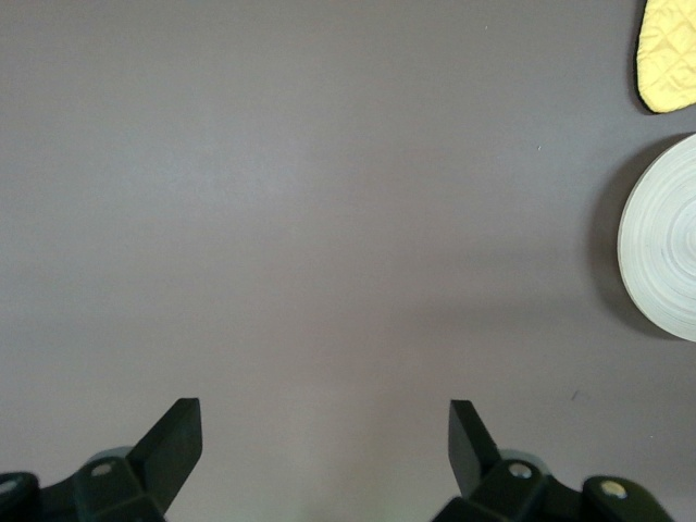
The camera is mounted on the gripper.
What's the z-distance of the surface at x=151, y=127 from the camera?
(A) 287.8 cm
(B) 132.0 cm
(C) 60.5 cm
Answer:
(C) 60.5 cm
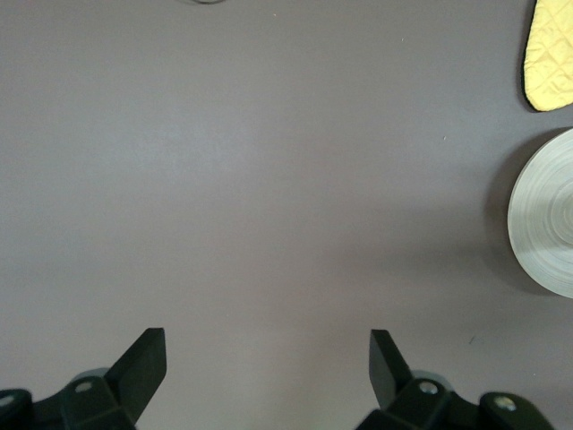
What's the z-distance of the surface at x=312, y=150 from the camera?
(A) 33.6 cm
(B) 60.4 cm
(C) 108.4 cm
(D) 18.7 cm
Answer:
(B) 60.4 cm
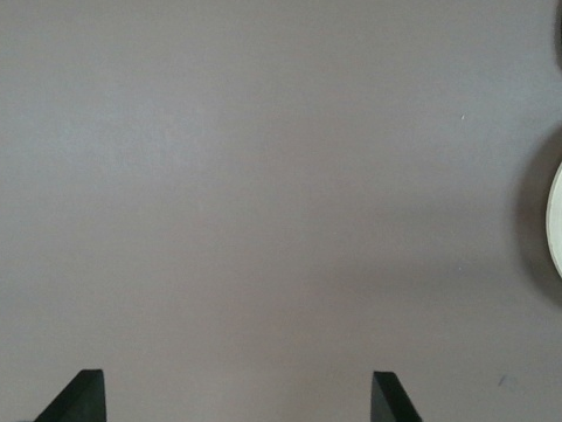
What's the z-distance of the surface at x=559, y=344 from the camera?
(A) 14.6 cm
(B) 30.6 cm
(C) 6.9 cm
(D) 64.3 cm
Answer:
(D) 64.3 cm
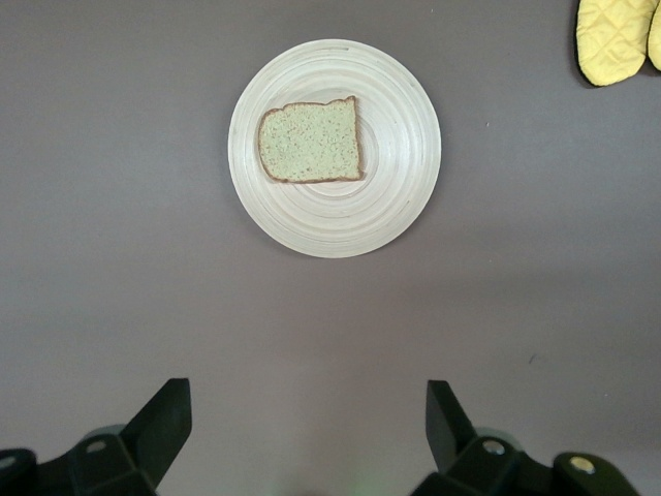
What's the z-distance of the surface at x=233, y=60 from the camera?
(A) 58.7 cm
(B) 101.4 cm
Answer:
(A) 58.7 cm
